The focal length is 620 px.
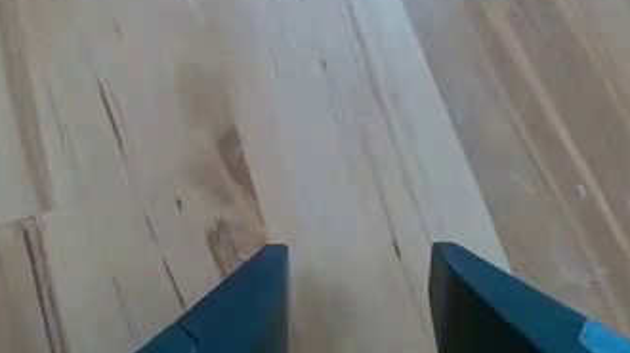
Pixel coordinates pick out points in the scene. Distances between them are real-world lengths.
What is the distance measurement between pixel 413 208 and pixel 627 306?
0.044 m

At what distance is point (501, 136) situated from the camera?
5.04 inches

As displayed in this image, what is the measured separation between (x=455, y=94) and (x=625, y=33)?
0.038 m

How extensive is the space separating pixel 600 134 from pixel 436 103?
0.033 m

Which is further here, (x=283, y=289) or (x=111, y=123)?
(x=111, y=123)

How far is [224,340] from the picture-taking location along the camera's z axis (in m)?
0.069

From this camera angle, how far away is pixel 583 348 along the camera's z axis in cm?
6.9

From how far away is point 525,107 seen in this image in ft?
0.423

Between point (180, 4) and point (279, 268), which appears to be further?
point (180, 4)

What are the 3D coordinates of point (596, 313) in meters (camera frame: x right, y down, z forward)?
(0.053, 0.026, 0.118)

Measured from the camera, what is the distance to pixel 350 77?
0.443ft

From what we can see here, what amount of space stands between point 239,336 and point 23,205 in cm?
8.8

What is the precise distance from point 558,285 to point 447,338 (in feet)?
0.119

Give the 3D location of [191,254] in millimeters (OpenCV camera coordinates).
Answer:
(-26, 16, 129)

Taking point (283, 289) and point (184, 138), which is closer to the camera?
point (283, 289)

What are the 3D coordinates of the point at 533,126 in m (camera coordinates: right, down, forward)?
(0.045, -0.010, 0.128)

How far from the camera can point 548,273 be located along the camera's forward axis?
121mm

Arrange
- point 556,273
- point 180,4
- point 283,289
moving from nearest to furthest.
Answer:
point 283,289, point 556,273, point 180,4

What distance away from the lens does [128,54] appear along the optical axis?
0.468ft

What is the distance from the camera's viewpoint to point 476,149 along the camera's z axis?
128 millimetres

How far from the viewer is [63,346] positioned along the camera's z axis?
128mm

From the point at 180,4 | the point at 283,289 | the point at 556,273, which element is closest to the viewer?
the point at 283,289

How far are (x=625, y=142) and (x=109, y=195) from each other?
0.355ft
